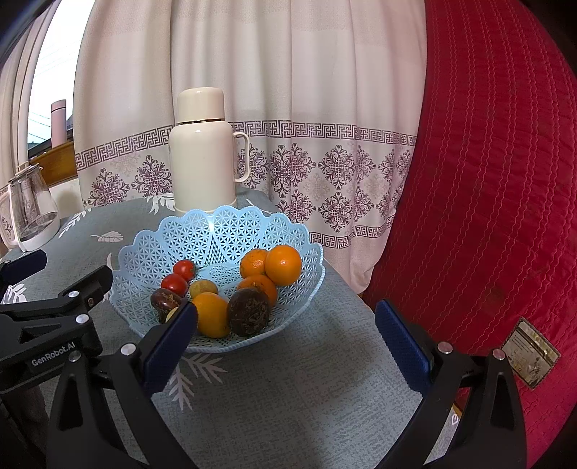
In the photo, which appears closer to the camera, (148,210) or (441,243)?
(148,210)

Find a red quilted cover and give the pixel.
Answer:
[487, 198]

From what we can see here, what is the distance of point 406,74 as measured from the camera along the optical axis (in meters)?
0.64

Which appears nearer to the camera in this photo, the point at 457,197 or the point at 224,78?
the point at 224,78

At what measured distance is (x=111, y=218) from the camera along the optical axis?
1.261 feet

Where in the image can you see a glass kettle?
[31, 213]

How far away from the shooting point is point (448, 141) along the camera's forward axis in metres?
0.66

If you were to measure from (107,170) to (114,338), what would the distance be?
0.54m

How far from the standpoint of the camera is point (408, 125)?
0.76 m

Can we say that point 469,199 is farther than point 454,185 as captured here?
No

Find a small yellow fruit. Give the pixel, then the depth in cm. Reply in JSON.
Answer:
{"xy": [204, 288], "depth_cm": 19.9}

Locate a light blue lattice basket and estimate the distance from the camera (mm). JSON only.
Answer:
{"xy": [231, 231], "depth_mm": 294}

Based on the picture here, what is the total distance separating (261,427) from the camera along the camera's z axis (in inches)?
4.20

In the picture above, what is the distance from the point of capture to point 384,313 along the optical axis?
0.312 ft

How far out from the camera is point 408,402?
11.2cm

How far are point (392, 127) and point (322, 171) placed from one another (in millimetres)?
352

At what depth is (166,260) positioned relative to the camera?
24.4 centimetres

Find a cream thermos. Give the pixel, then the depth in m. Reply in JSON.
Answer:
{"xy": [202, 152], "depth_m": 0.324}

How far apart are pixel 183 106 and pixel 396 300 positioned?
3.587 ft

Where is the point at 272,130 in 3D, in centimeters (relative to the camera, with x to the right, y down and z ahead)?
(-3.9, -29.1, 55.2)

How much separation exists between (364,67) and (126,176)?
0.84 metres

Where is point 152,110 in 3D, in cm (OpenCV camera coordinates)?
(-35.2, -33.3, 43.2)
